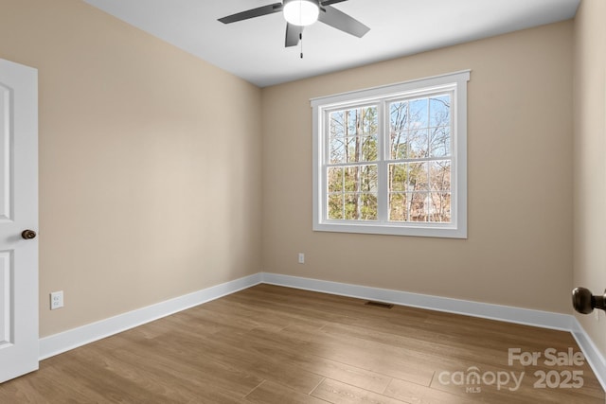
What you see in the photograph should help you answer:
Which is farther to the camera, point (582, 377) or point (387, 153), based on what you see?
point (387, 153)

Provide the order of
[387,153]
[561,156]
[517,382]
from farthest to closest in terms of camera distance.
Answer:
[387,153] > [561,156] > [517,382]

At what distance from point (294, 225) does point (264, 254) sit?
657 millimetres

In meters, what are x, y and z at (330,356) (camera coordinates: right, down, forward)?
(0.20, 1.13, 2.46)

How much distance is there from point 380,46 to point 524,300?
2.83 metres

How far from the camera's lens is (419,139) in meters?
3.73

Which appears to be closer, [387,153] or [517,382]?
[517,382]

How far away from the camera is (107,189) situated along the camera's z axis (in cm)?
288

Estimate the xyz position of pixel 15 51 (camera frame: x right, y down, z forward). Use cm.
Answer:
(-198, -104, 232)

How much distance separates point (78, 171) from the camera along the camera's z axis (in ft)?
8.75

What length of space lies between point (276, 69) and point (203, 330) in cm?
301

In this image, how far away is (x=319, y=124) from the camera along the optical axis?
14.1 feet

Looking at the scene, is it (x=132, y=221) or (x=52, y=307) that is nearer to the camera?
(x=52, y=307)

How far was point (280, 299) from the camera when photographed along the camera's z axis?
12.8ft

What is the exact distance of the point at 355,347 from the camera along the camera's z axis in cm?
261

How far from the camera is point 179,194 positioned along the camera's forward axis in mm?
3557

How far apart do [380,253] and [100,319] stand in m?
2.81

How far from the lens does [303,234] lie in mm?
4410

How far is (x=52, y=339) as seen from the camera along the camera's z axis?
249 centimetres

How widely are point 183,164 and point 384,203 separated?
2.29 meters

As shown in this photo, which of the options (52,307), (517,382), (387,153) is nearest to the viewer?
(517,382)

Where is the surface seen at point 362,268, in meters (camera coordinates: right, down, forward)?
(0.70, 0.78, 3.98)

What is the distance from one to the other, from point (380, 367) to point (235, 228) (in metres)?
2.58
